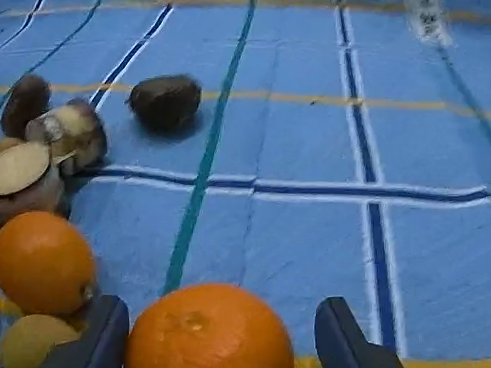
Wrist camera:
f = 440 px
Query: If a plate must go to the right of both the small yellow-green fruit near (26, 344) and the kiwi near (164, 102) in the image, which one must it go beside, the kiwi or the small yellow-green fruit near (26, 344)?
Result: The kiwi.
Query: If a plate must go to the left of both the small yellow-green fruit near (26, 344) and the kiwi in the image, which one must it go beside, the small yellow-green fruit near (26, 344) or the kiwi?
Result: The small yellow-green fruit.
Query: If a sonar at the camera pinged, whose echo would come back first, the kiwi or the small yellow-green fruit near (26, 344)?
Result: The small yellow-green fruit.
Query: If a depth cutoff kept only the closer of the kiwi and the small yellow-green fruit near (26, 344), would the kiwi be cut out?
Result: Yes.
